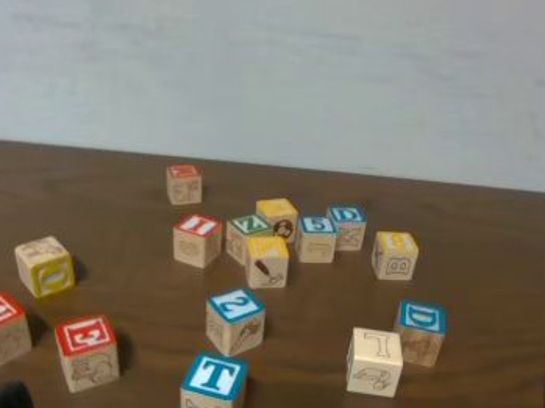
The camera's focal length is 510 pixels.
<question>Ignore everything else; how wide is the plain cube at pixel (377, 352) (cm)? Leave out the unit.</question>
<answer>3.3</answer>
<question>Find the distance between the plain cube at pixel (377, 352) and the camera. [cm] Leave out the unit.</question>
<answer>31.3</answer>
